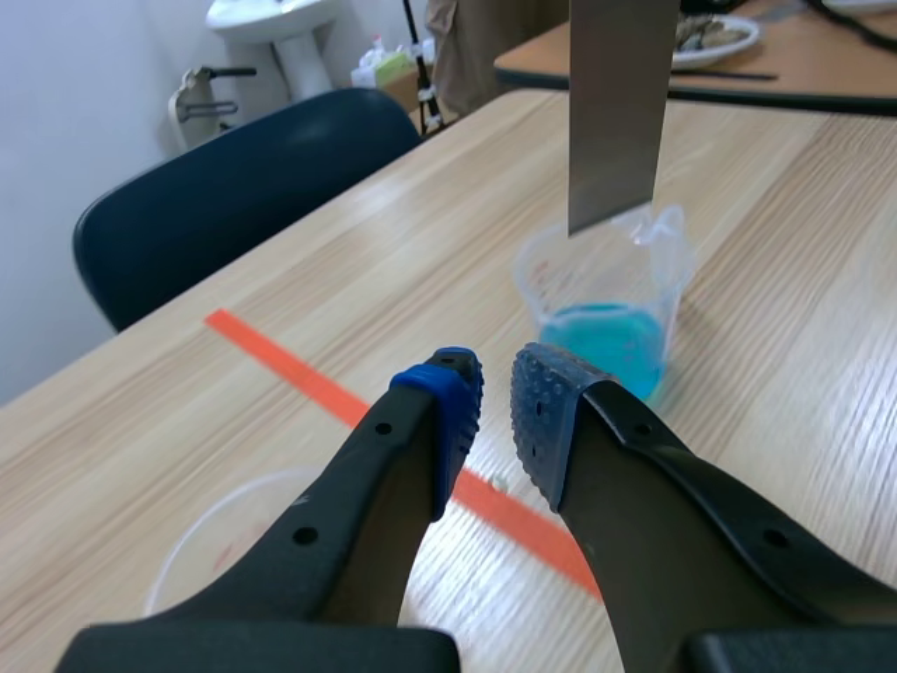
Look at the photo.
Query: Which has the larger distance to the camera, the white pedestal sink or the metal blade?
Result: the white pedestal sink
